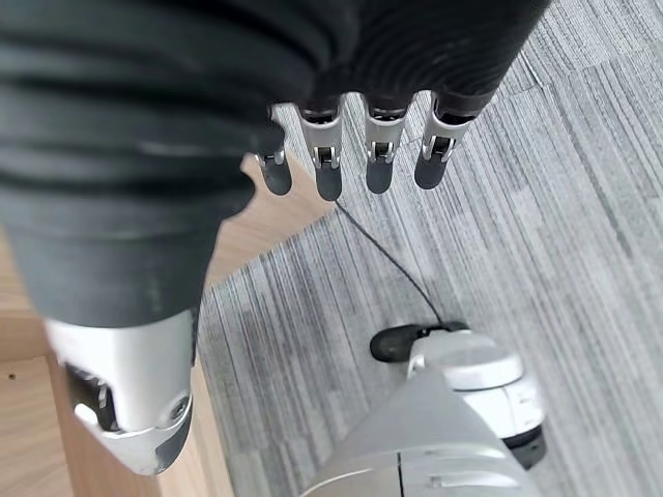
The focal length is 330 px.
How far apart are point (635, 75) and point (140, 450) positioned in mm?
862

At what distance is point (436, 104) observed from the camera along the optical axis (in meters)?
0.123

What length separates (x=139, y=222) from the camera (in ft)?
0.150

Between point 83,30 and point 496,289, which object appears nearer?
point 83,30

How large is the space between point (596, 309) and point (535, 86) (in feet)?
1.353

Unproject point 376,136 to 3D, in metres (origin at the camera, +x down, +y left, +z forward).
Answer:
(-0.064, -0.031, 0.164)

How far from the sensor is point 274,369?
69.2 centimetres

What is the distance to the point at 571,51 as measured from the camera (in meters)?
0.592

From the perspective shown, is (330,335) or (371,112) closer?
(371,112)

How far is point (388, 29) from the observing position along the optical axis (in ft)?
0.190

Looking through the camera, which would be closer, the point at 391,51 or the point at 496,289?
the point at 391,51

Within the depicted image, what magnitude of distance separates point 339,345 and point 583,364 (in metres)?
0.414

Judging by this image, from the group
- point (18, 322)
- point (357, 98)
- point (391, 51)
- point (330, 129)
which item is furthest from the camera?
point (357, 98)

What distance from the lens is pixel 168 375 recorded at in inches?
2.85

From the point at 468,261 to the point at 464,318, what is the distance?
0.344 ft

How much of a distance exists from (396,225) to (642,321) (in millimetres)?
427

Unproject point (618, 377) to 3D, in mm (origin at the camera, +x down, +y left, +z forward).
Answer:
(186, -494, 527)

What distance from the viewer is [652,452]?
50.4 cm

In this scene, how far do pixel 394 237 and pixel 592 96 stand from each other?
42.1cm

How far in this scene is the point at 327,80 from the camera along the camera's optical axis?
0.073 m

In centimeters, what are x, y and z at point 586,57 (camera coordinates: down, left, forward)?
(-37.3, -49.2, 58.5)

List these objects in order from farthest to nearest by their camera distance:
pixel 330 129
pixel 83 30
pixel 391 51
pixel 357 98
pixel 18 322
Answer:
1. pixel 357 98
2. pixel 18 322
3. pixel 330 129
4. pixel 391 51
5. pixel 83 30

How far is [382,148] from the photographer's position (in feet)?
0.586
